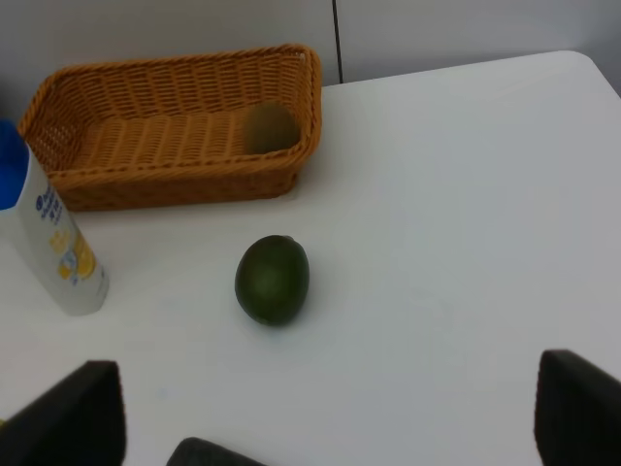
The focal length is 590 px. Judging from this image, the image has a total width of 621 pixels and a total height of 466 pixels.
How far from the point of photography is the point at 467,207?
1.705ft

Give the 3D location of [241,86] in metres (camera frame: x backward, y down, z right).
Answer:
(-0.627, -0.156, -0.076)

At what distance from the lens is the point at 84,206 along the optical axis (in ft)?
1.809

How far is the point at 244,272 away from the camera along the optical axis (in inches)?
17.36

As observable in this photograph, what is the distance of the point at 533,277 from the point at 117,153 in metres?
0.422

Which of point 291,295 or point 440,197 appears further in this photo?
point 440,197

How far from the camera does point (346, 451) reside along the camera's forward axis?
0.390 meters

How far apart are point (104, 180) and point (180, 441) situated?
0.732ft

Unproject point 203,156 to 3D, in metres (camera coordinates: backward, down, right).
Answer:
(-0.602, -0.079, -0.111)

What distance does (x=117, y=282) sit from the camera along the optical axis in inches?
19.98

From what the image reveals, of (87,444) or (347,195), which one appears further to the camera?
(347,195)

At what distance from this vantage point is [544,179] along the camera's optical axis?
0.531 meters

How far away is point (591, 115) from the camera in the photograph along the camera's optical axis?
0.580m

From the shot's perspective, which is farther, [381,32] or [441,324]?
[381,32]

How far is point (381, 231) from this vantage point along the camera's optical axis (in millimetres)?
512

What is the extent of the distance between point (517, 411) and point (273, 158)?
0.263m

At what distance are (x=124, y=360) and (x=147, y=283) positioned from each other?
72 mm

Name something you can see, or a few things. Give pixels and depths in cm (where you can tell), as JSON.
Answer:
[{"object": "lime", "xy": [273, 278], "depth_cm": 43.0}, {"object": "kiwi", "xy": [270, 127], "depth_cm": 53.0}, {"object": "dark block", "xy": [214, 452], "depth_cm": 38.3}, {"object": "orange-tan basket", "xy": [176, 156]}, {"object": "white bottle", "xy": [53, 234], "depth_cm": 41.9}]
